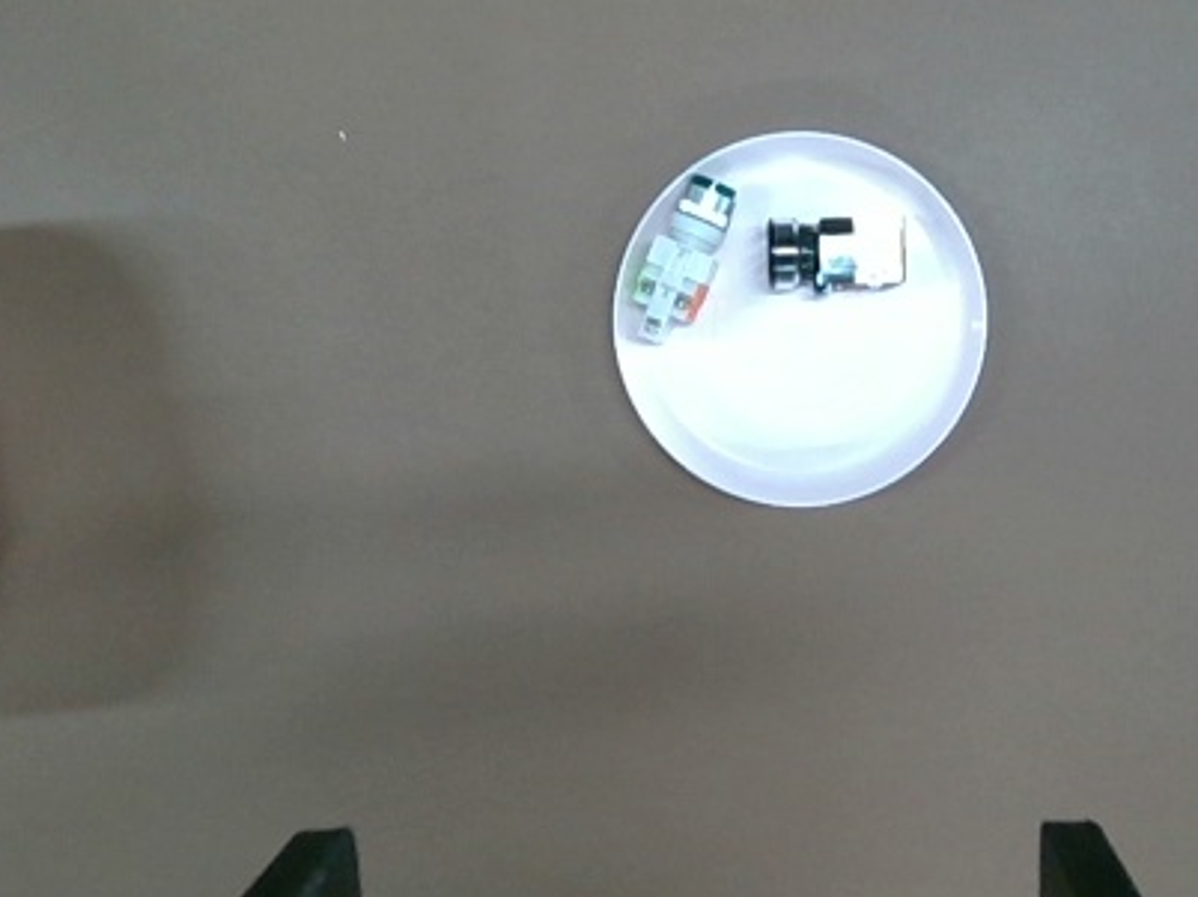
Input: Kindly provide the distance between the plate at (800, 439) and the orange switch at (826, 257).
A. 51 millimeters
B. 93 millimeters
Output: B
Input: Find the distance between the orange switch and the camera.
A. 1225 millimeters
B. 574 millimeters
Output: B
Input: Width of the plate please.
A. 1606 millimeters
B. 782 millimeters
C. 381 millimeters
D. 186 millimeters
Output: D
